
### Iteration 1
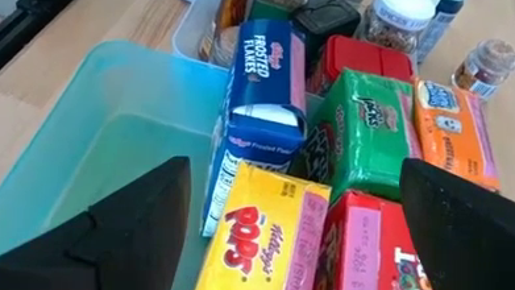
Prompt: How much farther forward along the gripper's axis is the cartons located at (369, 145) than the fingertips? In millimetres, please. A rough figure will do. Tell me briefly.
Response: Close to 85 millimetres.


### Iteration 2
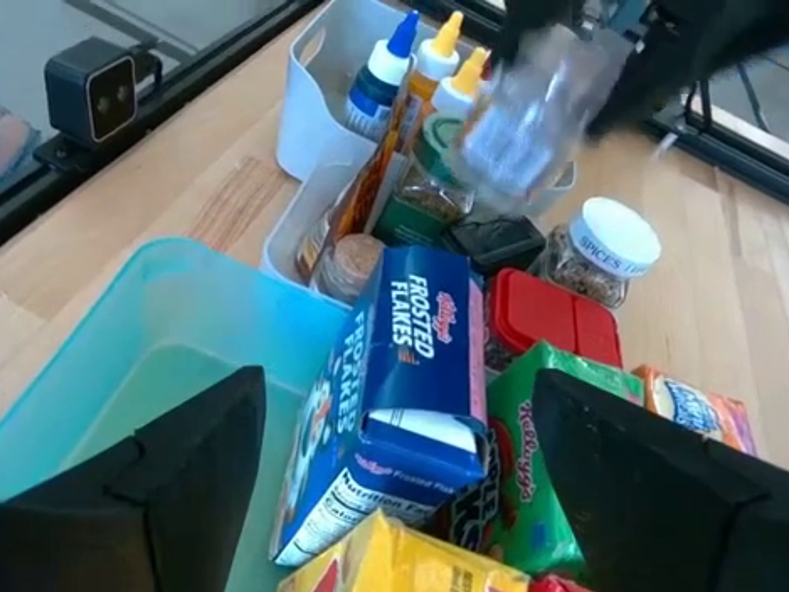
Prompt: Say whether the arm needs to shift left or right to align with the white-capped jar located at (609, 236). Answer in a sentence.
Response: It's right for the white-capped jar located at (609, 236).

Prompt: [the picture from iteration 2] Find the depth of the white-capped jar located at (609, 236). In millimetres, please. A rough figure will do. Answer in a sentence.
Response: It's roughly 268 millimetres from the lens.

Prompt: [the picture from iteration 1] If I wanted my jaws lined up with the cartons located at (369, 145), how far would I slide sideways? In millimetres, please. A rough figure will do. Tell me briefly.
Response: Roughly 40 millimetres right.

